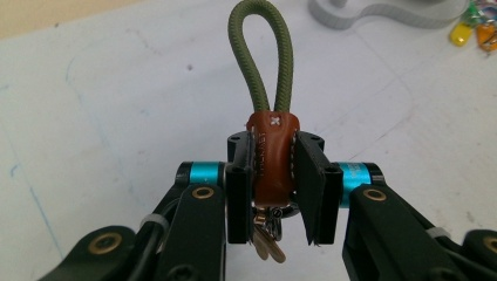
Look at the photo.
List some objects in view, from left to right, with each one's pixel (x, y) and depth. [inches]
1. orange plastic object: [274, 132], 4.3 in
2. yellow plastic object: [462, 32], 12.9 in

